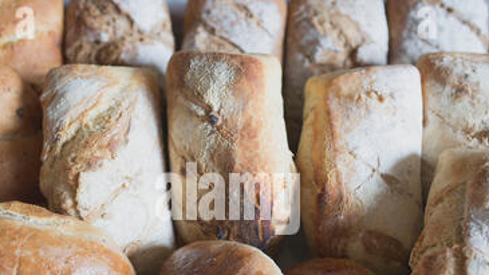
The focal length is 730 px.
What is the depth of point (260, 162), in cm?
62.7
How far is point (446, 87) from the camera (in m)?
0.667
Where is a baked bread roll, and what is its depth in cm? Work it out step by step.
Position in the image: (365, 168)
Edges: (362, 69), (367, 267)
Size in pixels = √((367 - 362)² + (267 - 69)²) = 198 px
True size ≈ 17.5 cm
Depth = focal length × true size / size in pixels = 730 × 17.5 / 198 = 64.5 cm
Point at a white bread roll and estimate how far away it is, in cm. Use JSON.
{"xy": [107, 157], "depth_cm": 62.9}
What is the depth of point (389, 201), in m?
0.648
